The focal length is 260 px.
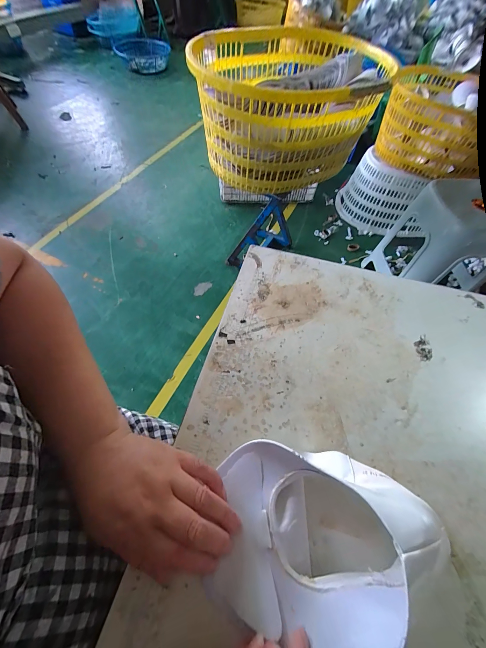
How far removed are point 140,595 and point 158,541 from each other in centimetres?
7.1

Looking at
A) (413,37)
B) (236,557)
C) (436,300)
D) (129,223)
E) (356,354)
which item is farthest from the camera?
(413,37)

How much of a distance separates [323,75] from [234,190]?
73.1 cm

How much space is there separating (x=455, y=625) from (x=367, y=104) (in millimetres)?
962

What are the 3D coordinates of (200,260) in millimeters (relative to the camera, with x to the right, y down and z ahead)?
(-216, -324, 1339)

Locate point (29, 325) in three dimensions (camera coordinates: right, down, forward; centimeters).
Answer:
(-19.7, 0.1, 24.0)

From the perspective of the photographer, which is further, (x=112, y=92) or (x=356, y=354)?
(x=112, y=92)

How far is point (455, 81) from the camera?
114.9 cm

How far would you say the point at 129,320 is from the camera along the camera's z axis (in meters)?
1.155

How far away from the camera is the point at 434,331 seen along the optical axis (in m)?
0.334

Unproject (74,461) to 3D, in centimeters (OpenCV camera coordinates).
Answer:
(-14.0, 11.5, 21.7)

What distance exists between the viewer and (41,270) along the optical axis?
10.44 inches

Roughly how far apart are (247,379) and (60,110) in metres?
2.392

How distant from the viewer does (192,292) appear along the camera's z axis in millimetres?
1244

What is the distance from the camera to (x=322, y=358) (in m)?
0.316

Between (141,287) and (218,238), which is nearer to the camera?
(141,287)

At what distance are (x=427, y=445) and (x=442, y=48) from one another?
2696mm

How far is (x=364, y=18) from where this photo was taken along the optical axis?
170.1 cm

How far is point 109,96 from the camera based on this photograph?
6.159ft

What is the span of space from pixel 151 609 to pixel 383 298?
0.404 metres

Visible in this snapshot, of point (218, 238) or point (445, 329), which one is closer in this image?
point (445, 329)

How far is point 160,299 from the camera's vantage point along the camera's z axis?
4.020 feet

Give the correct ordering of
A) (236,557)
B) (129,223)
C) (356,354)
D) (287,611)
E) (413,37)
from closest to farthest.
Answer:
1. (287,611)
2. (236,557)
3. (356,354)
4. (129,223)
5. (413,37)
